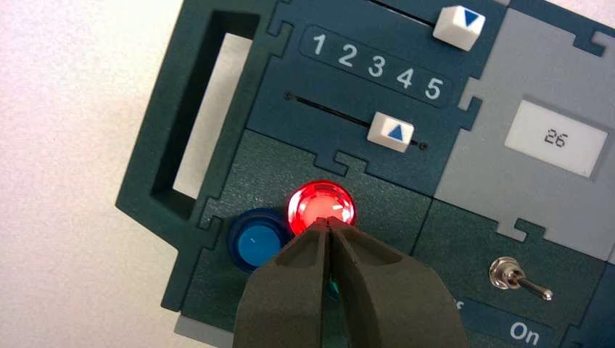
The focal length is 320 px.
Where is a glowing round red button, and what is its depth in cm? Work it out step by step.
Pixel: (321, 206)
Edge pixels: (287, 211), (352, 199)
Size in pixels = √((352 − 287)² + (211 − 199)²) = 66 px
Physical size ≈ 3.2 cm
Distance = focal length × physical size ÷ size in pixels = 320 × 3.2 ÷ 66 = 15.5 cm
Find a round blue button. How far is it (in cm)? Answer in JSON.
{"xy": [258, 243], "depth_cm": 14.6}
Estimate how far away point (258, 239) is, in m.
0.146
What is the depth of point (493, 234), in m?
0.159
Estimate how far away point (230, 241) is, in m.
0.148
